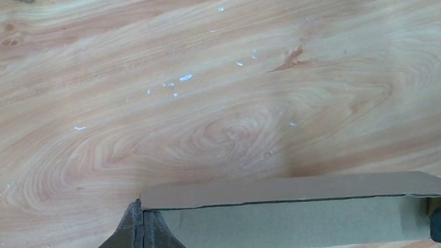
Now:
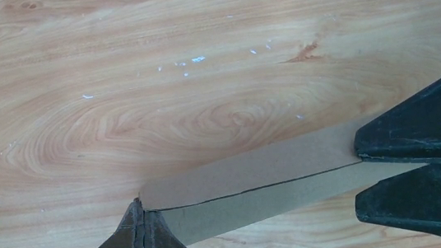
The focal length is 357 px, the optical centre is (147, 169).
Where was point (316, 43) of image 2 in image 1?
[301, 48]
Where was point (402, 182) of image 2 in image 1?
moved
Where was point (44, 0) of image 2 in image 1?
[25, 35]
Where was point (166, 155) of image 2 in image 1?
[165, 177]
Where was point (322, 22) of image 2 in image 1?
[306, 26]
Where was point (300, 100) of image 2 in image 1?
[292, 107]
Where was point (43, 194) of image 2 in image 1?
[46, 230]
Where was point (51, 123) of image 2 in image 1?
[46, 158]
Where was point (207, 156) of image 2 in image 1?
[206, 174]
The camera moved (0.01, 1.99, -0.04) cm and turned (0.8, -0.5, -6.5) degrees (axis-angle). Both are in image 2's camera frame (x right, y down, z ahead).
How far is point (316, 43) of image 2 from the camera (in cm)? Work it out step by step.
In image 1: (301, 48)
Lens distortion: small
With the camera's turn undone = (301, 48) rotated by (-0.8, 0.5, 6.5) degrees = (316, 71)
Shift in y = 71 - 43 = 28 px
Pixels from centre = 71 - 169 = -98 px
Depth = (focal length * move down - pixels from centre * move ahead) / shift = (357 * 1.99 - (-98) * (-0.04)) / 28 = (710.43 - 3.92) / 28 = 706.51 / 28 = 25.2 cm
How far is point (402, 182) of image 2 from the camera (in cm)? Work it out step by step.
In image 1: it moved, so can't triangulate
Depth: about 16.3 cm
